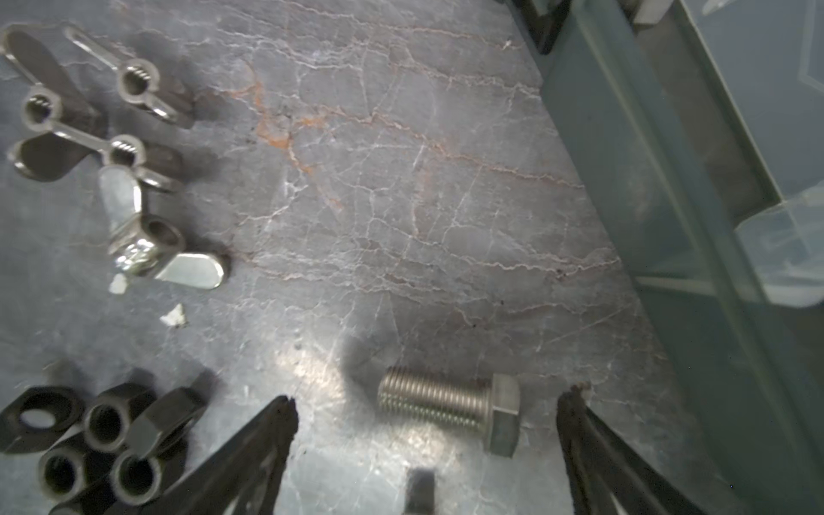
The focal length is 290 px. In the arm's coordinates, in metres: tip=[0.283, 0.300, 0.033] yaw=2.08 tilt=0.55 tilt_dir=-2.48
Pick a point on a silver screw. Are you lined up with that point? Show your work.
Silver screw: pixel (450, 405)
Going straight down, the gripper lands at: (423, 393)
Offset right in the image ≈ 0.011 m
Offset up in the image ≈ -0.004 m
Image right, in the arm's axes = (cos(yaw), sin(yaw)) = (cos(2.08), sin(2.08)) = (-0.487, 0.873)
Image up, in the arm's axes = (-sin(yaw), cos(yaw)) = (-0.873, -0.487)
Move = offset right × image right + offset up × image up = 0.011 × (-0.487, 0.873) + (-0.004) × (-0.873, -0.487) = (-0.002, 0.012) m
Goal = tip + move = (0.283, 0.300) + (-0.002, 0.012) = (0.281, 0.312) m
Length of the move = √((-0.002)² + 0.012²) = 0.012 m
Lined up (within 0.02 m)? 0.012 < 0.02, so yes
